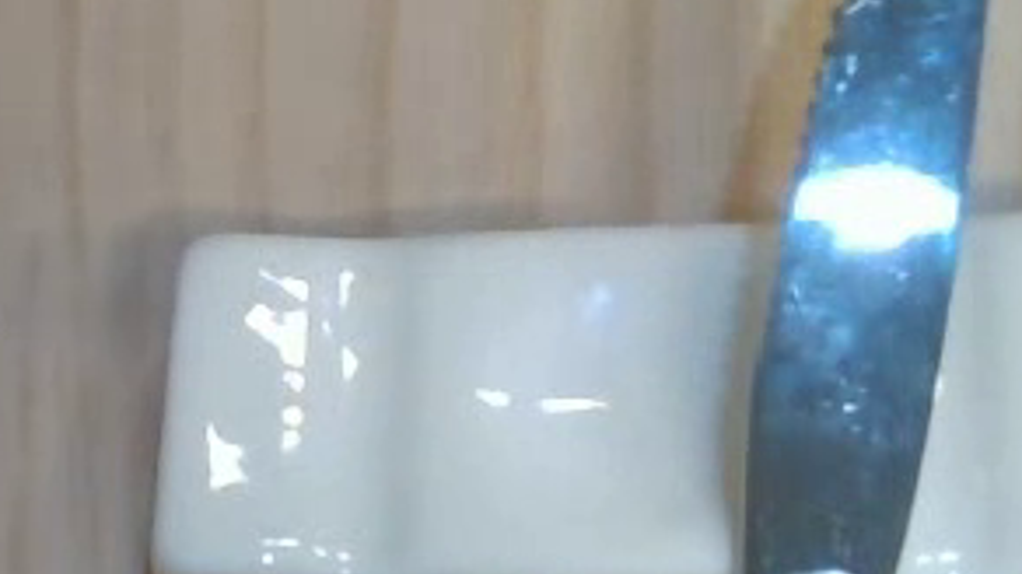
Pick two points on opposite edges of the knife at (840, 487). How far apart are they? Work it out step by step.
True span ≈ 1.6 cm
Opposite edges: (747, 471), (912, 500)
Span in pixels = √((912 - 747)² + (500 - 471)²) = 168 px
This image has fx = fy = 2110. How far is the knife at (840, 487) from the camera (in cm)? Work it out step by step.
Distance = focal length × true span / span in pixels = 2110 × 1.6 / 168 = 20.1 cm
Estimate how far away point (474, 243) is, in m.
0.23
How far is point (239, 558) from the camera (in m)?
0.23
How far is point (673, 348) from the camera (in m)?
0.22
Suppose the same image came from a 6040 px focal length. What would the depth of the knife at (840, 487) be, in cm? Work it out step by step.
Distance = focal length × true span / span in pixels = 6040 × 1.6 / 168 = 57.5 cm
